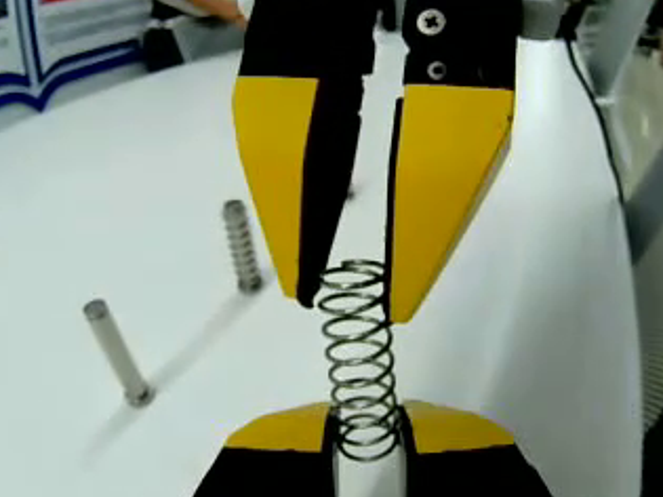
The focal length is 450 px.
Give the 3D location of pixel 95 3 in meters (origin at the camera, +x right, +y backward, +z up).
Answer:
(-1.295, -1.883, 1.261)

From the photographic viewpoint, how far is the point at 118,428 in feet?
0.608

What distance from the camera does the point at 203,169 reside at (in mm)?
453

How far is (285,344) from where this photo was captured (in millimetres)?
232

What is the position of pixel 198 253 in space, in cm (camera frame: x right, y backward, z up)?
(-9.6, -31.4, -0.5)

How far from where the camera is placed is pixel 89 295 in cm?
27.5

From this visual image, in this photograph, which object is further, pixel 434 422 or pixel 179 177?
pixel 179 177

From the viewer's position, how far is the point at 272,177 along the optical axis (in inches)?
3.45

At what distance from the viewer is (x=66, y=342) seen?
23.6cm

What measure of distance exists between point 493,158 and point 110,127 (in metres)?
0.747

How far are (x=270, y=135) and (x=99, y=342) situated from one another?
14.3cm

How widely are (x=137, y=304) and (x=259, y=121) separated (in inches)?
8.66

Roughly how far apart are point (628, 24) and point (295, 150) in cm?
109.1

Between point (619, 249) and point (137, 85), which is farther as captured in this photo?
point (137, 85)

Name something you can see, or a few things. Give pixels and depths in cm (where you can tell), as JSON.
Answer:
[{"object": "spring", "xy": [360, 354]}, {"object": "bare pin", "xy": [110, 354], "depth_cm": 18.0}]

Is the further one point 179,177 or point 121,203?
point 179,177

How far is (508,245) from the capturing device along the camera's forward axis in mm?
291

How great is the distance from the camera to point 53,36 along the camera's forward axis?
5.723 feet
